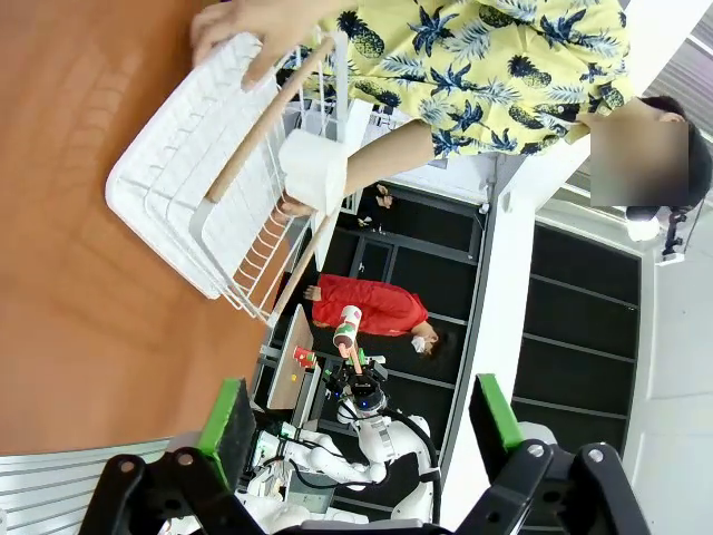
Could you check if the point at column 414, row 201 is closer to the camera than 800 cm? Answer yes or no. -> Yes.
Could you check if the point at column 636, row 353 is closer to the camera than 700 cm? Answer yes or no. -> Yes.
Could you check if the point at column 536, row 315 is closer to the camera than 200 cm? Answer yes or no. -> No.
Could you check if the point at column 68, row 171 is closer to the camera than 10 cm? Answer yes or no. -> No.
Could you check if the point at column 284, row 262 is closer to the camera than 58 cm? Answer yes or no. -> No.
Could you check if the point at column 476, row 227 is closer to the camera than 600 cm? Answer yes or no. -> Yes.
